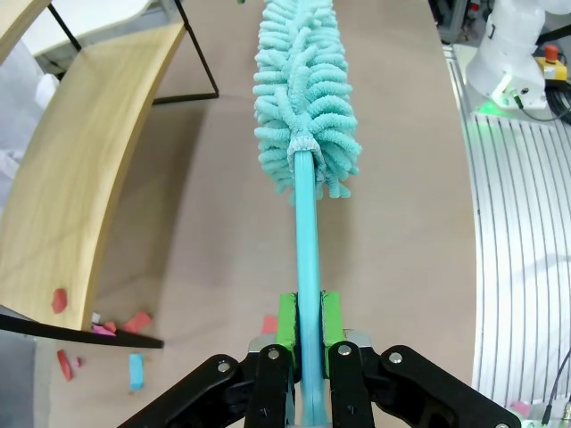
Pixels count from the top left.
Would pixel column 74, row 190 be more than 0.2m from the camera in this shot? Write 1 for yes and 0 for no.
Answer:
1
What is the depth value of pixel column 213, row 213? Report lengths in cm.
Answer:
It's about 43.6cm away.
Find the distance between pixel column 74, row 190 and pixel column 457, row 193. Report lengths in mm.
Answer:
It's about 468mm.
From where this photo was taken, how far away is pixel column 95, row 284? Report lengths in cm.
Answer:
25.7cm or so.
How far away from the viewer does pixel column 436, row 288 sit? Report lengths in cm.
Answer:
36.2cm from the camera.
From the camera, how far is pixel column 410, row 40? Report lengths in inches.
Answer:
20.5in from the camera.
